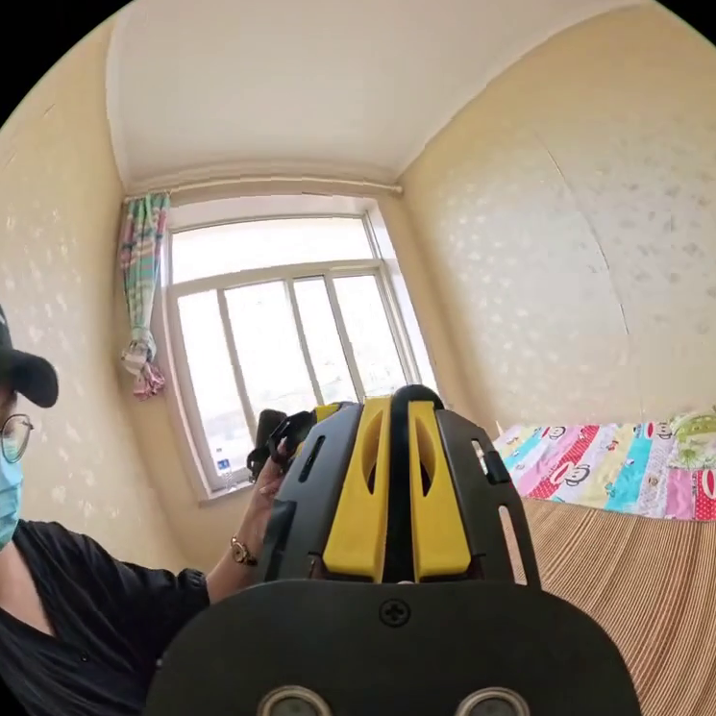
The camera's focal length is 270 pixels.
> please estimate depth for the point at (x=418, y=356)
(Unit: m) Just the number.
2.532
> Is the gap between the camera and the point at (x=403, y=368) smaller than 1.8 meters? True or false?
false
